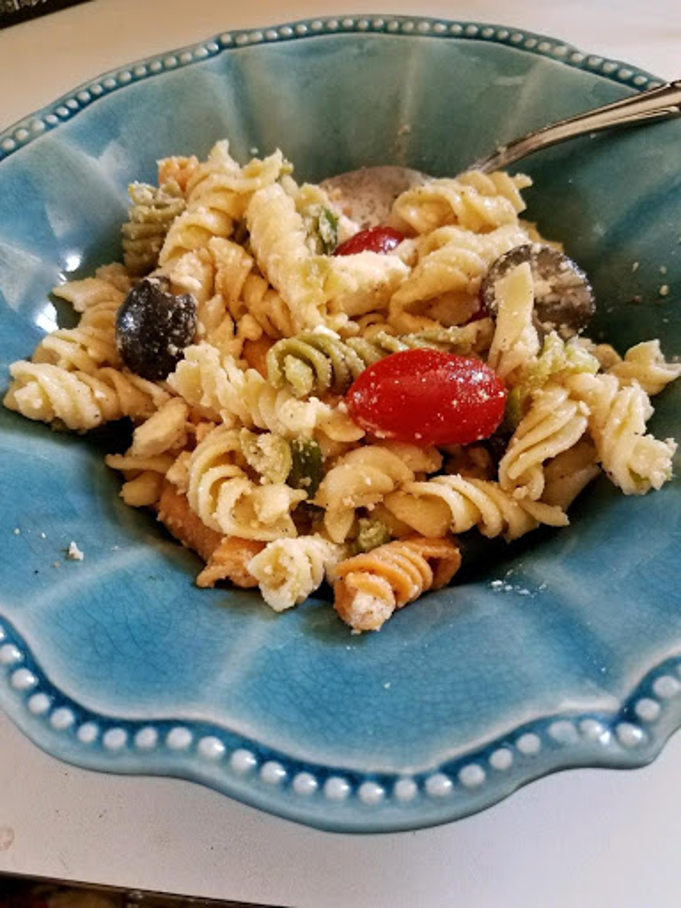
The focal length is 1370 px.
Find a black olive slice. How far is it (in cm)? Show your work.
Pixel: (155, 328)
Edges: (146, 376), (164, 279)
Apparent size = sqrt((164 - 146)^2 + (376 - 279)^2) = 99 px
Real size: about 1.9 cm
Distance from the camera = focal length * real size / apparent size = 1370 * 1.9 / 99 = 26.3 cm
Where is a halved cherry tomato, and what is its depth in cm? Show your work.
Pixel: (428, 398)
Edges: (346, 398), (504, 399)
Apparent size = sqrt((504 - 346)^2 + (399 - 398)^2) = 158 px
Real size: about 2.8 cm
Distance from the camera = focal length * real size / apparent size = 1370 * 2.8 / 158 = 24.3 cm
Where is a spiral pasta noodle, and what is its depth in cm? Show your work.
Pixel: (469, 508)
Edges: (383, 500), (566, 518)
Apparent size = sqrt((566 - 383)^2 + (518 - 500)^2) = 184 px
Real size: about 3.2 cm
Distance from the camera = focal length * real size / apparent size = 1370 * 3.2 / 184 = 23.8 cm
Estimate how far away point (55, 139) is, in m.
0.29
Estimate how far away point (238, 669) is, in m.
0.21
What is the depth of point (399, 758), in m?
0.20
